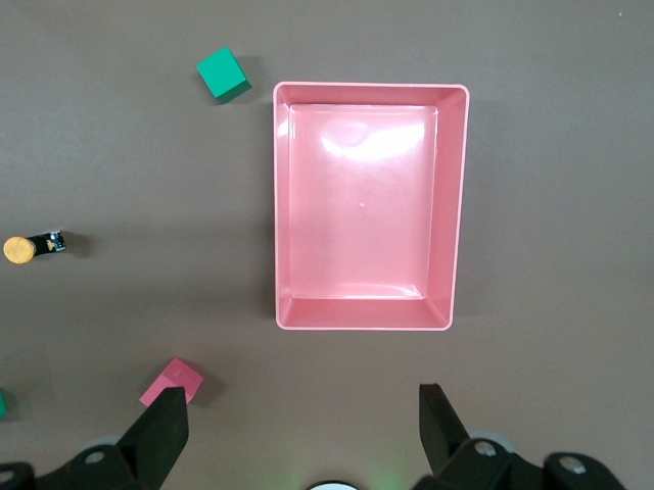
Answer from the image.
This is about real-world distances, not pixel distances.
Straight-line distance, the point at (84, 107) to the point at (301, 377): 53.6 centimetres.
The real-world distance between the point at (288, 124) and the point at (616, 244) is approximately 54.6 centimetres.
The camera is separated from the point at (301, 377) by 66.6 centimetres.
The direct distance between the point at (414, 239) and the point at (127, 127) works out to 46.4 centimetres.
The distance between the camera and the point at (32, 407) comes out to 67.5 centimetres.
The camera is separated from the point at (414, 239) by 61.7 centimetres.
